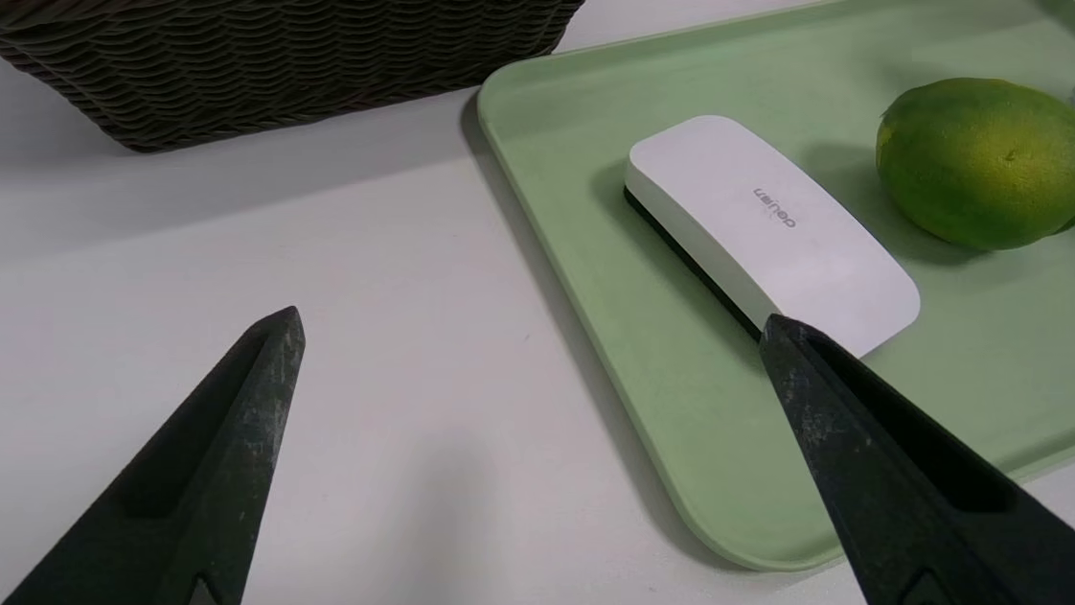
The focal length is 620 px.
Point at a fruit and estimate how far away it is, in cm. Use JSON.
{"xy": [987, 147], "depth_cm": 23.9}
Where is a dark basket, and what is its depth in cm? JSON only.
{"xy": [187, 73], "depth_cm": 25.7}
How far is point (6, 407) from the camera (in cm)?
23.2
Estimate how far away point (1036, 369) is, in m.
0.255
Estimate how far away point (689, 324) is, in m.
0.259
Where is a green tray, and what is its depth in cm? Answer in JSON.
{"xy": [800, 70], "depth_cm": 34.5}
